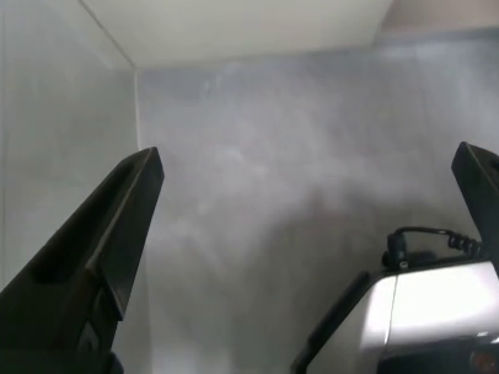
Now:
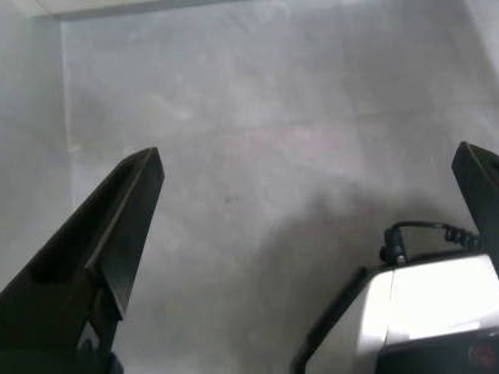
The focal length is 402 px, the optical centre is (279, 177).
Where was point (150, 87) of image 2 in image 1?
[224, 140]
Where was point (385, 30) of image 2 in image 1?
[463, 86]
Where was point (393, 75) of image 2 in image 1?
[472, 134]
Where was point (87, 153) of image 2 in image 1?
[159, 206]
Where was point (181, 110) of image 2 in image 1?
[256, 164]
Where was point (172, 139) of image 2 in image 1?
[247, 194]
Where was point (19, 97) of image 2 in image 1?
[106, 159]
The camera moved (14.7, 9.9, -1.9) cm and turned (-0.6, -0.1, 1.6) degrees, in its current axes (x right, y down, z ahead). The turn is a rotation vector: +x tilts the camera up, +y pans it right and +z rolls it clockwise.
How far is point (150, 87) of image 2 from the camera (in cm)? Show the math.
In image 1: (224, 140)
Lens distortion: small
Without the rotation = (224, 140) rotated by (0.6, 0.1, -1.6) degrees = (224, 137)
Shift in x = 224 − 150 = 74 px
Pixels from centre = 224 − 279 = -55 px
Depth = (focal length × move right − pixels from centre × move ahead) ÷ shift = (402 × 14.7 − (-55) × (-1.9)) ÷ 74 = (5909.4 − 104.5) ÷ 74 = 5804.9 ÷ 74 = 78.4 cm
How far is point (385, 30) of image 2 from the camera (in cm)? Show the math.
In image 1: (463, 86)
Lens distortion: small
Without the rotation = (463, 86) rotated by (0.6, 0.1, -1.6) degrees = (462, 76)
Shift in x = 462 − 385 = 77 px
Pixels from centre = 462 − 279 = 183 px
Depth = (focal length × move right − pixels from centre × move ahead) ÷ shift = (402 × 14.7 − 183 × (-1.9)) ÷ 77 = (5909.4 − (-347.7)) ÷ 77 = 6257.1 ÷ 77 = 81.3 cm
